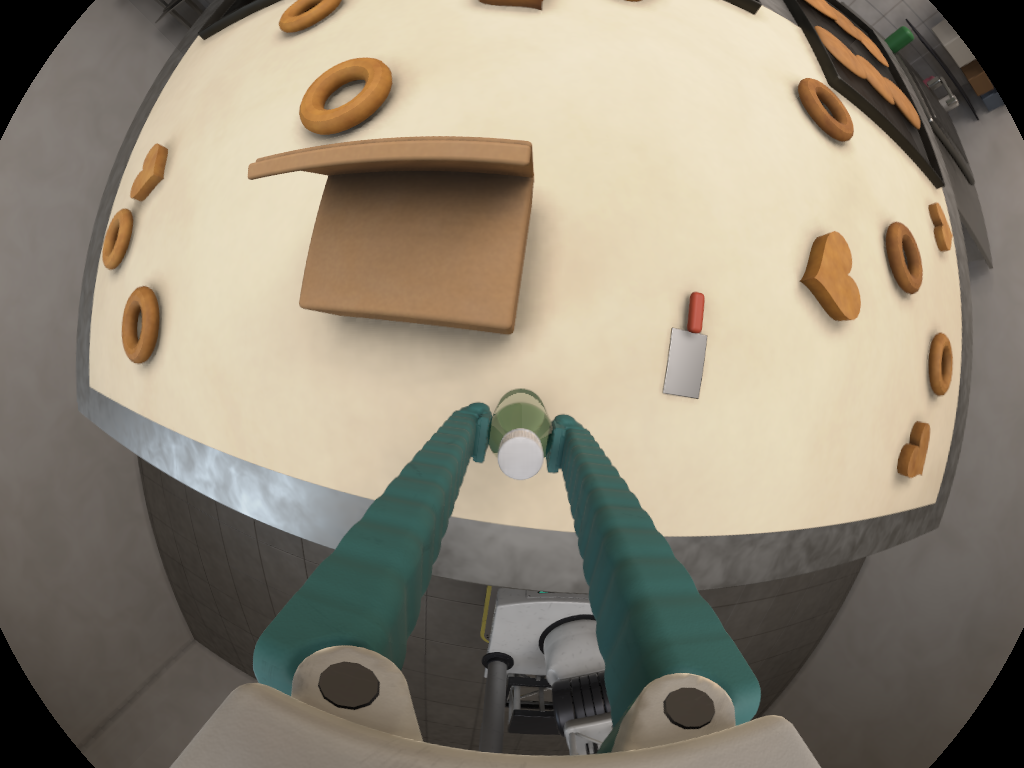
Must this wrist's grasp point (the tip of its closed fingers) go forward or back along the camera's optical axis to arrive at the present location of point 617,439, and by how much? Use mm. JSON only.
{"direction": "forward", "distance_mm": 87}

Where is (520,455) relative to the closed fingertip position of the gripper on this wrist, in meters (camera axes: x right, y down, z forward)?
(-0.001, -0.004, -0.098)

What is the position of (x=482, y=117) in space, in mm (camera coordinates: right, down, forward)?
(-39, -351, 354)

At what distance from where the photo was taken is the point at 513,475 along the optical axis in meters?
0.202

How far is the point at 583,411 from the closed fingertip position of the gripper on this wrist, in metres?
0.115

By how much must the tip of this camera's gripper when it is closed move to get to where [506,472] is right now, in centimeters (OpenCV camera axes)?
(-1.0, 0.7, -9.7)

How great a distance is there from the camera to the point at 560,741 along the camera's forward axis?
1460 mm

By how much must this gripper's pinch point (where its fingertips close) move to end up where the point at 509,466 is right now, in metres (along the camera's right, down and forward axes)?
(-0.008, 0.003, -0.098)

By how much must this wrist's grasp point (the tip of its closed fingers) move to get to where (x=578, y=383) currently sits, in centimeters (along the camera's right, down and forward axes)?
(6.9, -4.7, 8.3)

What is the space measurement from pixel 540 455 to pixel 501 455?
0.023 meters

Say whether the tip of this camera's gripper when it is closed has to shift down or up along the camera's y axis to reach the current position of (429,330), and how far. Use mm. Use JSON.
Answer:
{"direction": "up", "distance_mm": 108}

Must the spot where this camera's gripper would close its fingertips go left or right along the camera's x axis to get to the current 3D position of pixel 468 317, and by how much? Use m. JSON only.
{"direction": "left", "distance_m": 0.044}

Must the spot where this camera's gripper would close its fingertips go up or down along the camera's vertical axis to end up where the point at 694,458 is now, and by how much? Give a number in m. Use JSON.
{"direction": "down", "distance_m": 0.049}

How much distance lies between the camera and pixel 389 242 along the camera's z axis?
0.285m

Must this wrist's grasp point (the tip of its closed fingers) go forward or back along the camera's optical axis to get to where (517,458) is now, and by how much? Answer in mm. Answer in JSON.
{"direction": "back", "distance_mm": 98}

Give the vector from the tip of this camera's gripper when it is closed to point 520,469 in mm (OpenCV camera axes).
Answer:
(-1, 5, -98)

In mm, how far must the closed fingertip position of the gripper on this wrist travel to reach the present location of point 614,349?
161

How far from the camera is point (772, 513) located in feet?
1.284

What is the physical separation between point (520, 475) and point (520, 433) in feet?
0.085

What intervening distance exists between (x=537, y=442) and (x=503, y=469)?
2.6 cm
